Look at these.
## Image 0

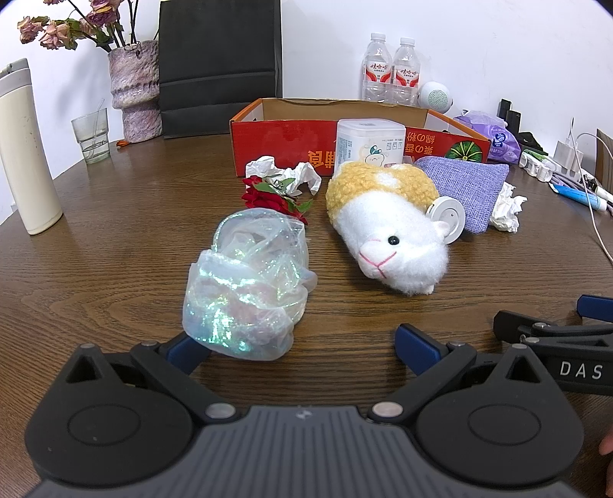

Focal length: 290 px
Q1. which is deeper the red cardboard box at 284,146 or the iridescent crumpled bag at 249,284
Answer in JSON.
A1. {"answer": "red cardboard box"}

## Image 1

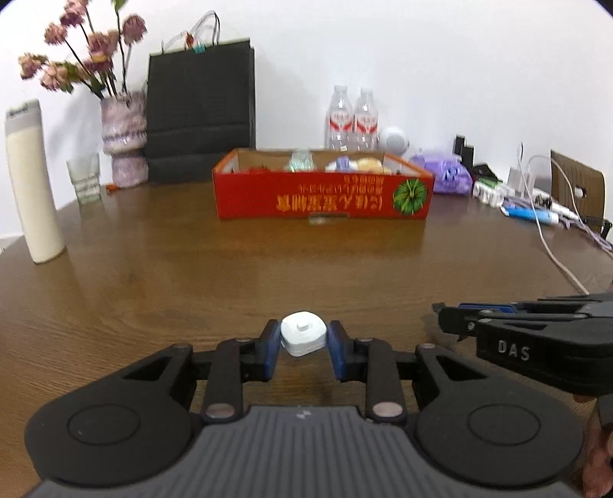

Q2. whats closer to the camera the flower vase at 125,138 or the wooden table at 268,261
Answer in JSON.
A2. {"answer": "wooden table"}

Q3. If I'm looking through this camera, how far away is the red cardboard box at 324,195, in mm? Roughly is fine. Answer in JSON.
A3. {"answer_mm": 397}

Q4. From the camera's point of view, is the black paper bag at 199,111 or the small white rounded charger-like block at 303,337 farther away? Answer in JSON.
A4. {"answer": "black paper bag"}

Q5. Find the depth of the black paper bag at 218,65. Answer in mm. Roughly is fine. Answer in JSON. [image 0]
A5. {"answer_mm": 449}

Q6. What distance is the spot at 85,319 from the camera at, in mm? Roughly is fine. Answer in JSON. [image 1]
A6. {"answer_mm": 200}

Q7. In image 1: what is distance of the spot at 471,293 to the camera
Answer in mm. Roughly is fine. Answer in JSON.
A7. {"answer_mm": 256}

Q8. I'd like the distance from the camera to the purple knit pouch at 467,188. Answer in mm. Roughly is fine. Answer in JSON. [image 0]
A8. {"answer_mm": 231}

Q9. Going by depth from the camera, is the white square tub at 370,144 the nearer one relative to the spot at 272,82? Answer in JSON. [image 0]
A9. {"answer": true}

